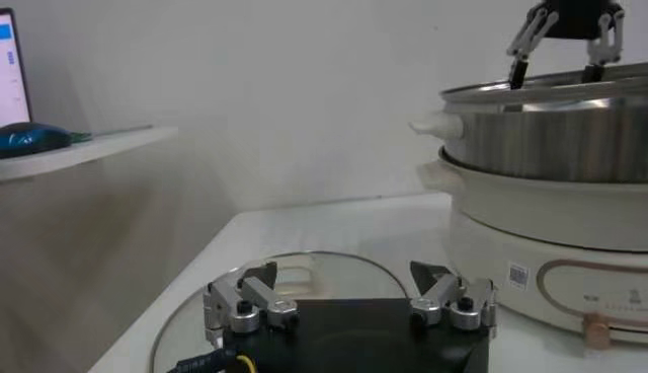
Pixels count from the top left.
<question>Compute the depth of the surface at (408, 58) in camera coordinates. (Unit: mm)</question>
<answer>638 millimeters</answer>
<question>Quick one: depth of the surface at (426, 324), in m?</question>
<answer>0.154 meters</answer>
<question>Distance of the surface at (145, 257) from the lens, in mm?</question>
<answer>824 millimeters</answer>
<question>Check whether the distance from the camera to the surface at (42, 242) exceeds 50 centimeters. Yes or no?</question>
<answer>Yes</answer>
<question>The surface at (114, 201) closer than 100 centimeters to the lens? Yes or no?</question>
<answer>Yes</answer>
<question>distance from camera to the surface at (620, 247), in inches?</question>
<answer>9.9 inches</answer>
